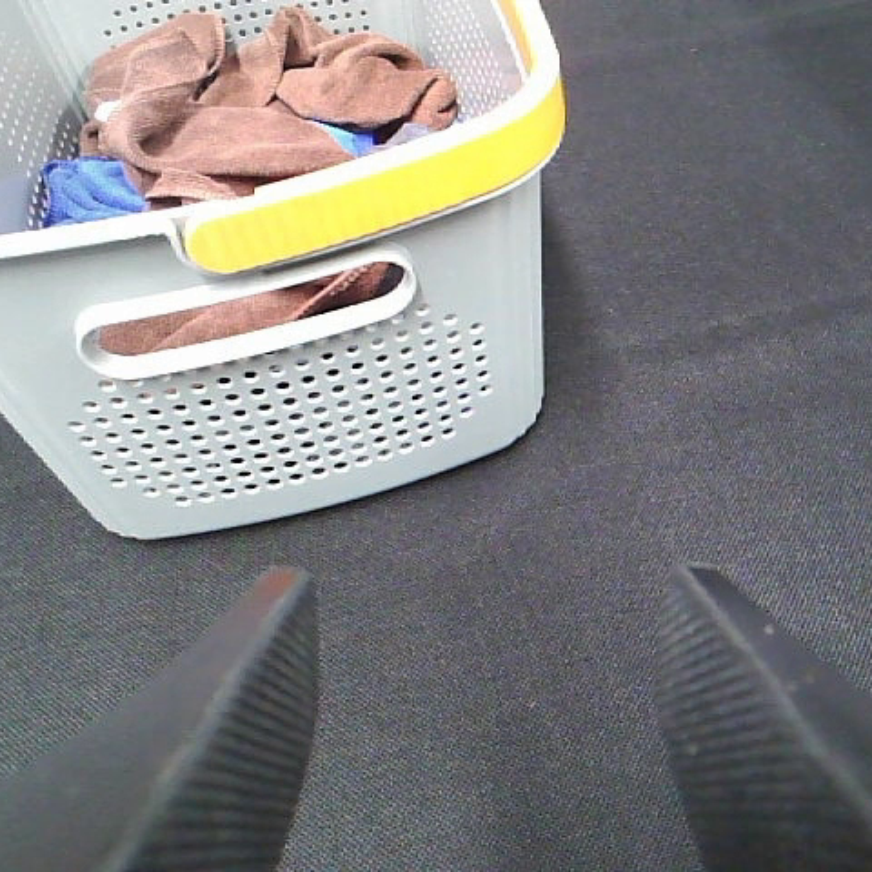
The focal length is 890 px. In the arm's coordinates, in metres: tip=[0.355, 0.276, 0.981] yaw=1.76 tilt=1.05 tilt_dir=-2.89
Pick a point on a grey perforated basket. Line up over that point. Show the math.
Grey perforated basket: pixel (306, 409)
Where the gripper would land: below the image
Error right in the image ≈ -0.088 m
Error up in the image ≈ 0.179 m
Image right, in the arm's axes = (cos(yaw), sin(yaw)) = (cos(1.76), sin(1.76)) = (-0.188, 0.982)
Image up, in the arm's axes = (-sin(yaw), cos(yaw)) = (-0.982, -0.188)
Move = error right · image right + error up · image up = -0.088 · (-0.188, 0.982) + 0.179 · (-0.982, -0.188) = (-0.159, -0.120) m
Target = tip + move = (0.355, 0.276) + (-0.159, -0.120) = (0.196, 0.156) m
Distance to move = √((-0.159)² + (-0.120)²) = 0.199 m
Lined up already (within 0.02 m)? 0.199 ≥ 0.02, so no
